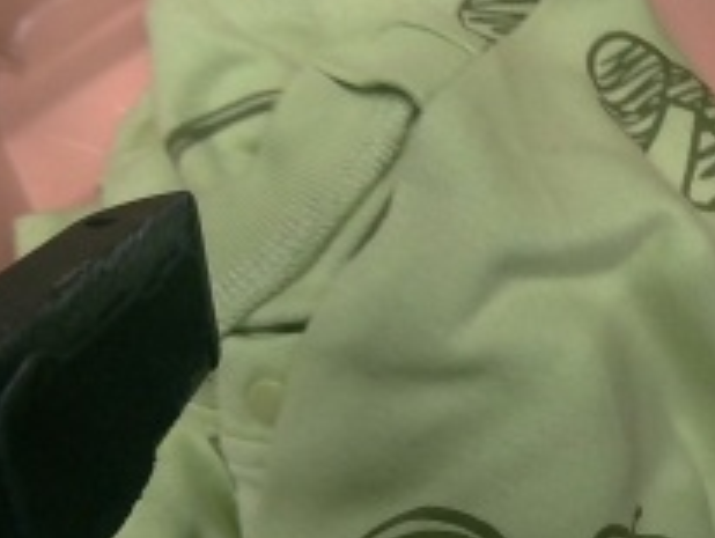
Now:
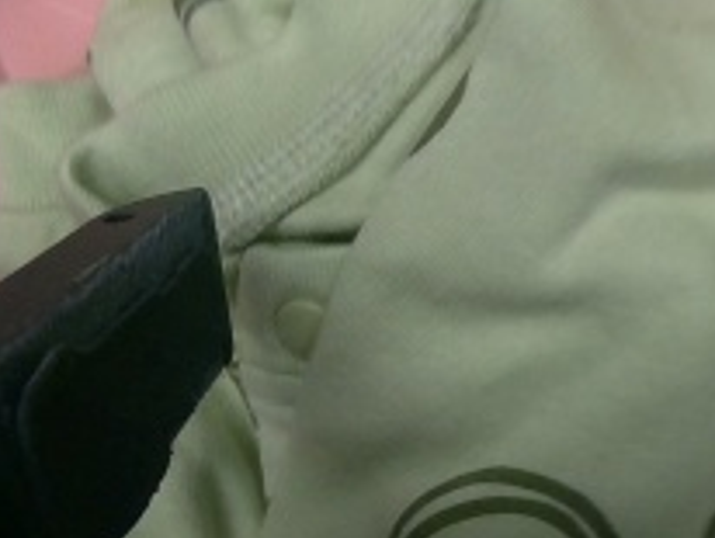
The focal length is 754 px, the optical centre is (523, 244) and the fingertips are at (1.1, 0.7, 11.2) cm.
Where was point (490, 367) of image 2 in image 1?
[416, 425]
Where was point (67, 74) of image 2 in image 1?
[82, 204]
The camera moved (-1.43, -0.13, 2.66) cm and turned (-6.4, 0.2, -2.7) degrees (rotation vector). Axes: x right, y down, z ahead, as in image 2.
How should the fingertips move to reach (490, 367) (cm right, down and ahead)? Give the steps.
Same point in image 1: (416, 425)
Lens distortion: small
Without the rotation = (416, 425) rotated by (6.4, -0.2, 2.7) degrees = (409, 333)
Shift in x = 409 - 490 = -81 px
Pixels from centre = 409 - 523 = -114 px
Depth = (focal length * move right - pixels from centre * move ahead) / shift = (754 * (-1.43) - (-114) * 2.66) / (-81) = (-1078.22 - (-303.24)) / (-81) = -774.98 / (-81) = 9.6 cm
Right of the camera = (x - centre x) * depth / focal length = (490 - 523) * 9.6 / 754 = -0.4 cm
Down from the camera = (y - centre y) * depth / focal length = (367 - 244) * 9.6 / 754 = 1.6 cm
Offset = (right, down, depth) - fingertips = (-0.4, 1.6, 9.6) - (1.1, 0.7, 11.2) = (-1.5, 0.9, -1.6) cm
Between the fingers? yes
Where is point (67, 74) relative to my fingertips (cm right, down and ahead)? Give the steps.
Same point in image 1: (82, 204)
Lens distortion: small, but the shift is too small to rely on once the turn is undone
Estimated depth: about 14.6 cm
Right of the camera = (x - centre x) * depth / focal length = (67 - 523) * 14.6 / 754 = -8.8 cm
Down from the camera = (y - centre y) * depth / focal length = (74 - 244) * 14.6 / 754 = -3.3 cm
Offset = (right, down, depth) - fingertips = (-8.8, -3.3, 14.6) - (1.1, 0.7, 11.2) = (-9.9, -4.0, 3.4) cm
Between the fingers? no
